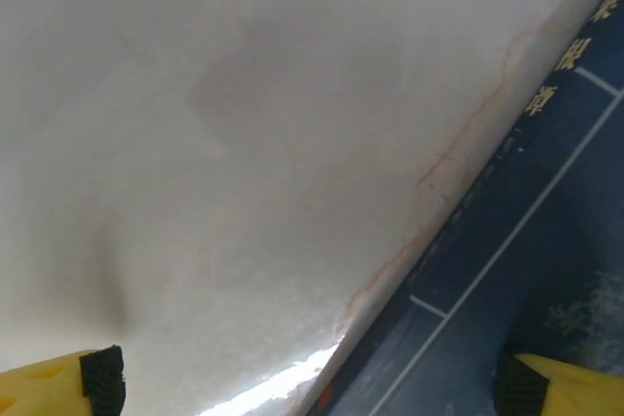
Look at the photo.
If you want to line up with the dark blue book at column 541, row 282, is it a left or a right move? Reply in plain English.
Aligning the TCP with the dark blue book at column 541, row 282 requires a shift to the right.
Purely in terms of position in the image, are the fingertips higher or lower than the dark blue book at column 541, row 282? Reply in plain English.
In the image, the fingertips appear lower than the dark blue book at column 541, row 282.
